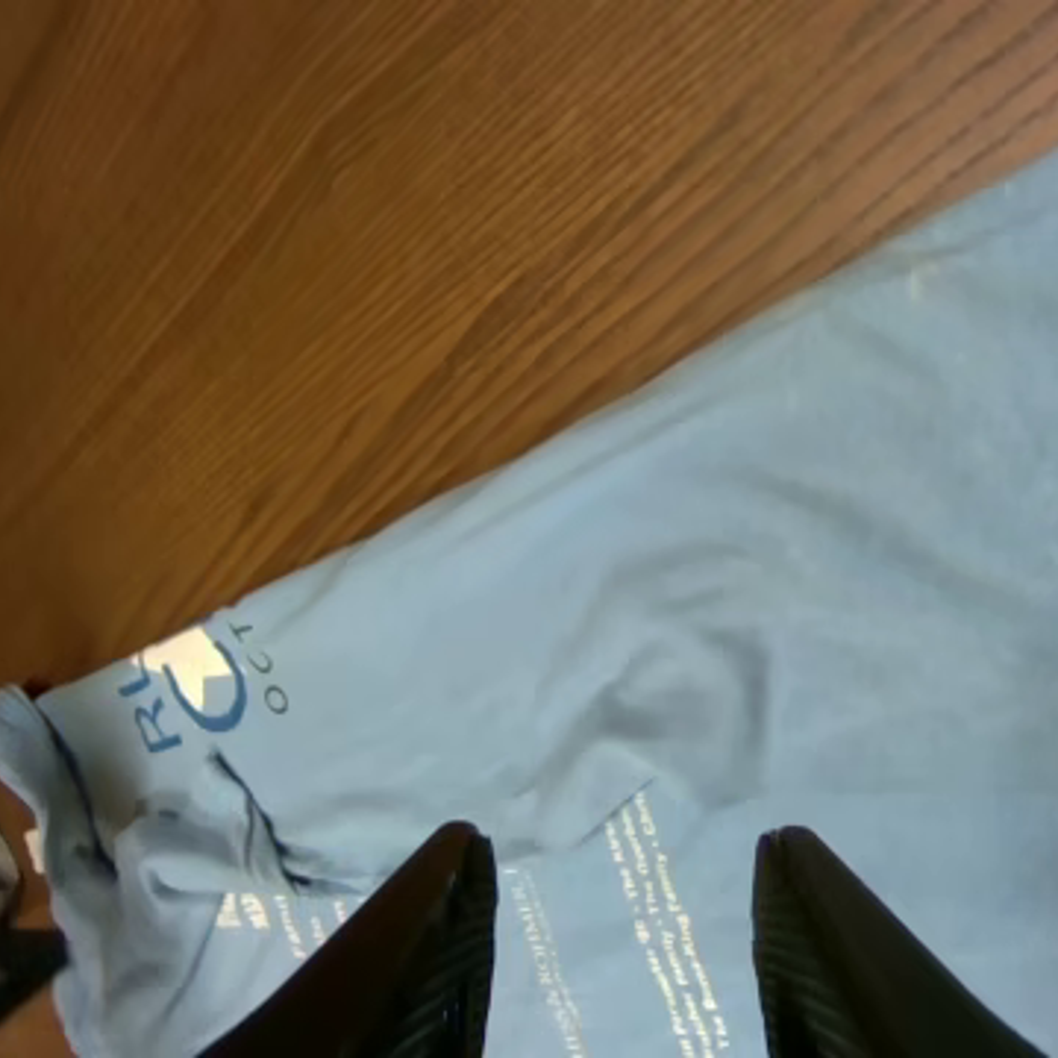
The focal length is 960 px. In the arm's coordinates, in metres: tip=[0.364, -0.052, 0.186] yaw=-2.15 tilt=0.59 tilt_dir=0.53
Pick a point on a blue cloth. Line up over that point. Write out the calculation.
Blue cloth: at (1024, 583)
Going straight down, the gripper lands at: (989, 549)
Error right in the picture ≈ 0.010 m
Error up in the picture ≈ -0.008 m
Picture right, in the arm's axes = (cos(yaw), sin(yaw)) = (cos(-2.15), sin(-2.15)) = (-0.547, -0.837)
Picture up, in the arm's axes = (-sin(yaw), cos(yaw)) = (0.837, -0.547)
Move = error right · picture right + error up · picture up = 0.010 · (-0.547, -0.837) + (-0.008) · (0.837, -0.547) = (-0.012, -0.004) m
Target = tip + move = (0.364, -0.052) + (-0.012, -0.004) = (0.352, -0.056) m
Distance to move = √((-0.012)² + (-0.004)²) = 0.013 m
Lined up before moving (within 0.02 m)? 0.013 < 0.02, so yes
